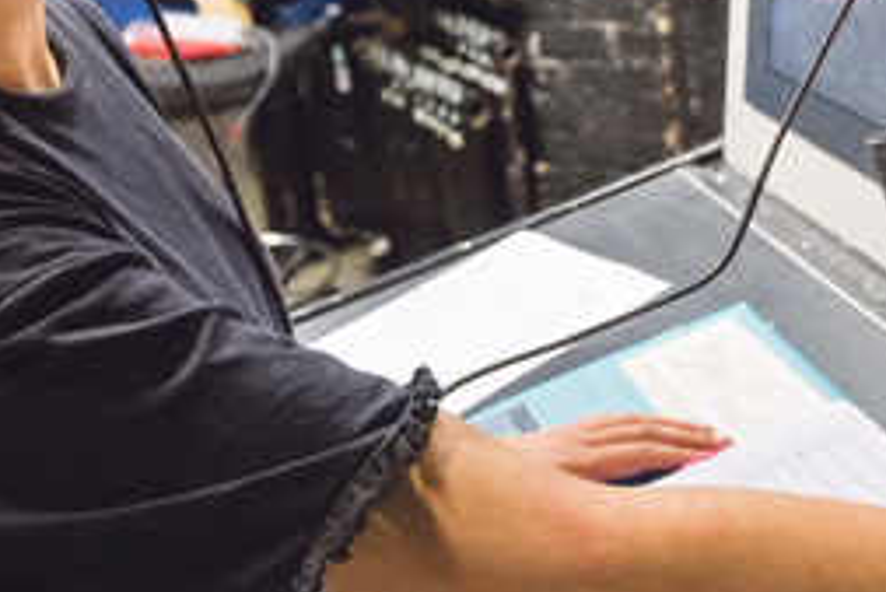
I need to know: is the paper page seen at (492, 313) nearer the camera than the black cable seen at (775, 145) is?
No.
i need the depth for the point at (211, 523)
In camera coordinates, the point at (211, 523) has a depth of 57.8 centimeters.
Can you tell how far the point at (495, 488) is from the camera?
In this image, the depth of the point at (495, 488) is roughly 61.8 centimeters.
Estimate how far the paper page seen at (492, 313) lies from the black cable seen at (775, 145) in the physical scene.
distance from the black cable seen at (775, 145) to the paper page seen at (492, 313) is roughly 28.7 centimeters
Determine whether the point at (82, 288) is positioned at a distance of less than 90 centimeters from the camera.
Yes.
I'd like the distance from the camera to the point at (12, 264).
Along the camera's viewing axis, the point at (12, 264) is 60.1 centimeters out.
